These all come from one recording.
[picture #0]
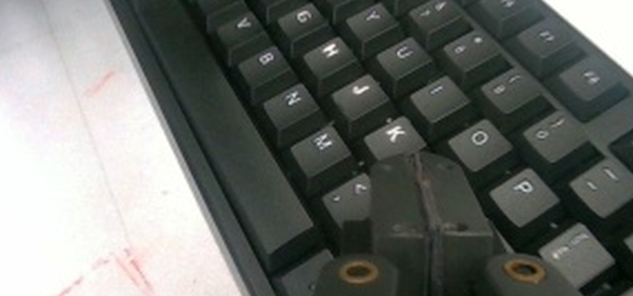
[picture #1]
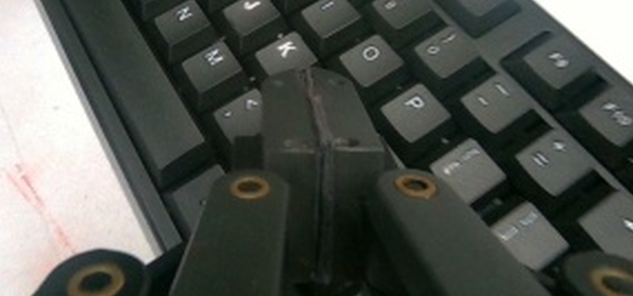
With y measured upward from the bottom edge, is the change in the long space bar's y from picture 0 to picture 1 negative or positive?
positive
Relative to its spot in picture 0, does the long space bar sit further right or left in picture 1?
left
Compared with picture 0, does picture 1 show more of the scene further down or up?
down
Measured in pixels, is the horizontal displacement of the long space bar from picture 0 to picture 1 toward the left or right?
left
